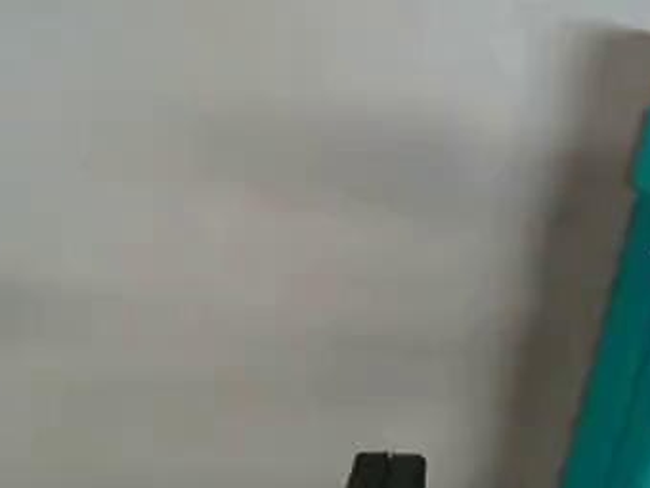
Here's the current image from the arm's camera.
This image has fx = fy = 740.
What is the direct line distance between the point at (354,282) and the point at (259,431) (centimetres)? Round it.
8 centimetres
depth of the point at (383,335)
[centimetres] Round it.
32 centimetres
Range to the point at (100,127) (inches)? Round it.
11 inches
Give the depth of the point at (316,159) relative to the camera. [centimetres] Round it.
29 centimetres
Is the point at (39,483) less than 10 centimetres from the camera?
no
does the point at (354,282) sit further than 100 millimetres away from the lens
yes
